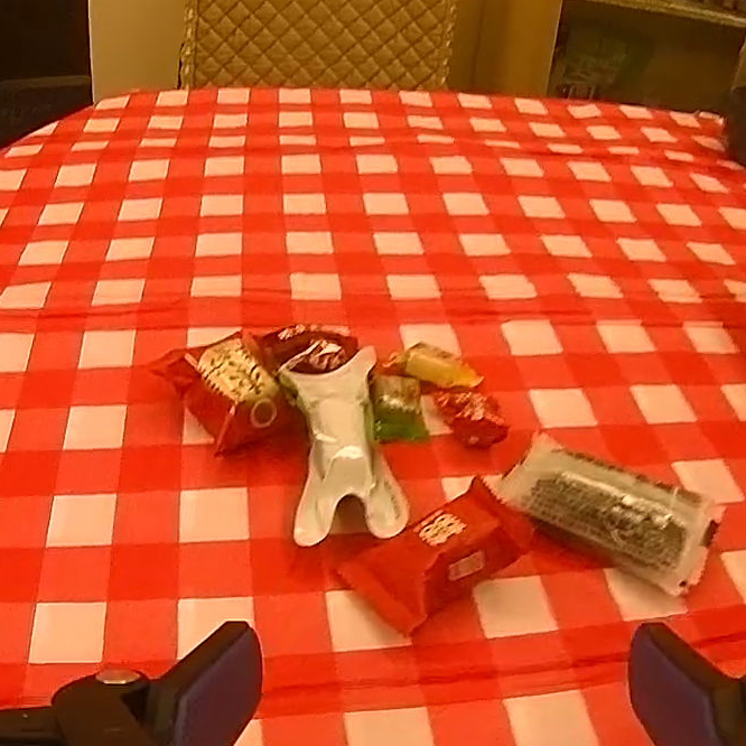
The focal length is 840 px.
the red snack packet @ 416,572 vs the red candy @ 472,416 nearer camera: the red snack packet
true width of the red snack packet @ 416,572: 3 centimetres
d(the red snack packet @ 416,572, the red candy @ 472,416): 10 centimetres
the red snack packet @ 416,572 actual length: 6 centimetres
